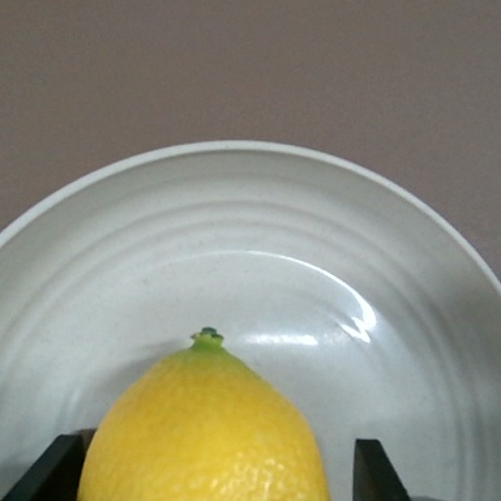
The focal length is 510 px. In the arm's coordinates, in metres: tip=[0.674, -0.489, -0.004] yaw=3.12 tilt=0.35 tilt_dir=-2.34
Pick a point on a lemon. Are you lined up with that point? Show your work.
Lemon: at (201, 480)
Where the gripper would land: (218, 466)
Offset right in the picture ~ -0.015 m
Offset up in the picture ~ 0.010 m, after correcting for the viewing angle (in raw pixels, the point is below the landing spot)
Picture right, in the arm's axes = (cos(yaw), sin(yaw)) = (cos(3.12), sin(3.12)) = (-1.000, 0.022)
Picture up, in the arm's axes = (-sin(yaw), cos(yaw)) = (-0.022, -1.000)
Move = offset right * picture right + offset up * picture up = -0.015 * (-1.000, 0.022) + 0.010 * (-0.022, -1.000) = (0.015, -0.010) m
Goal = tip + move = (0.674, -0.489) + (0.015, -0.010) = (0.689, -0.499) m
Length of the move = sqrt(0.015**2 + (-0.010)**2) = 0.018 m
Lined up (within 0.02 m)? 0.018 < 0.02, so yes
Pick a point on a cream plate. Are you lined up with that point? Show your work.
Cream plate: at (221, 218)
Where the gripper would land: (218, 466)
Offset right in the picture ~ -0.002 m
Offset up in the picture ~ 0.078 m
Picture right, in the arm's axes = (cos(yaw), sin(yaw)) = (cos(3.12), sin(3.12)) = (-1.000, 0.022)
Picture up, in the arm's axes = (-sin(yaw), cos(yaw)) = (-0.022, -1.000)
Move = offset right * picture right + offset up * picture up = -0.002 * (-1.000, 0.022) + 0.078 * (-0.022, -1.000) = (0.000, -0.078) m
Goal = tip + move = (0.674, -0.489) + (0.000, -0.078) = (0.674, -0.567) m
Length of the move = sqrt(0.000**2 + (-0.078)**2) = 0.078 m
Lined up (within 0.02 m)? 0.078 >= 0.02, so no
